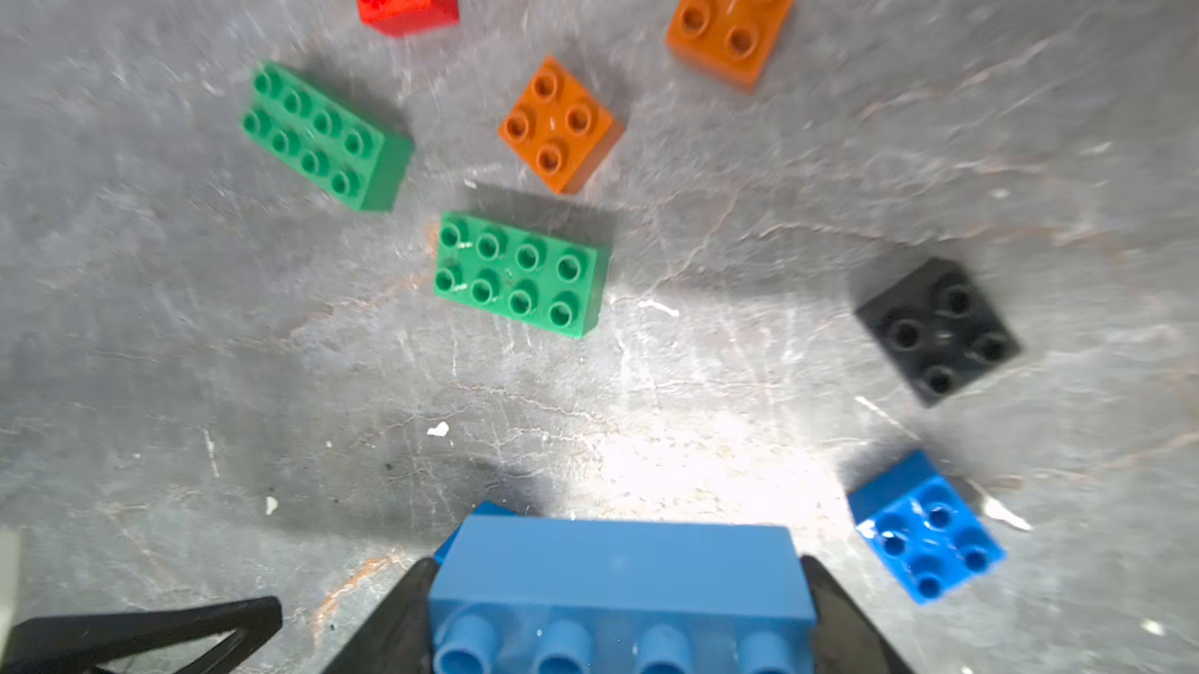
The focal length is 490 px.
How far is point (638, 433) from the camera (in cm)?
20.1
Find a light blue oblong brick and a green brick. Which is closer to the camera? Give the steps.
Light blue oblong brick: pixel (620, 563), depth ≈ 8.5 cm
Green brick: pixel (522, 275), depth ≈ 18.4 cm
Compare the depths: 8.5 < 18.4
Answer: light blue oblong brick
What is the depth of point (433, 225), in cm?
21.2
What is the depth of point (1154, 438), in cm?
15.6
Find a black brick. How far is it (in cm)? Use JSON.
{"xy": [937, 329], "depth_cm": 15.0}
